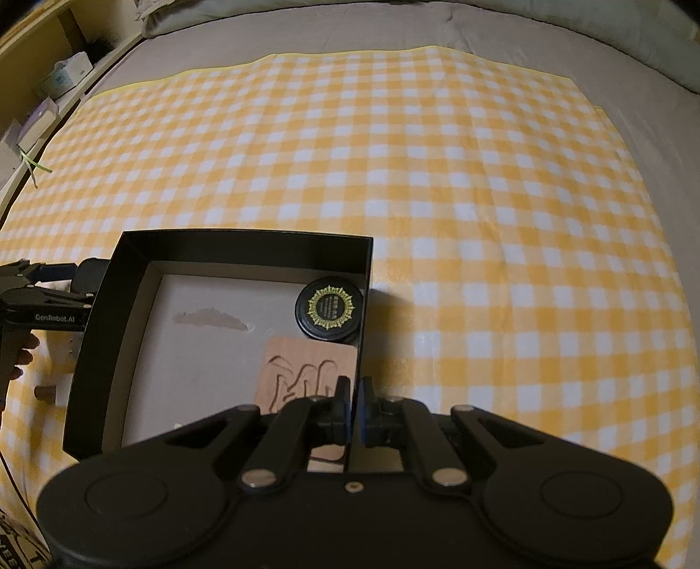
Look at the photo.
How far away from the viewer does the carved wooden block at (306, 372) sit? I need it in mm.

The carved wooden block at (306, 372) sits about 210 mm away.

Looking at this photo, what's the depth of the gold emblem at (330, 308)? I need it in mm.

227 mm from the camera.

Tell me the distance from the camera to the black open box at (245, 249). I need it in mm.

The black open box at (245, 249) sits about 221 mm away.

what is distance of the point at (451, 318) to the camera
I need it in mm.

About 237 mm.

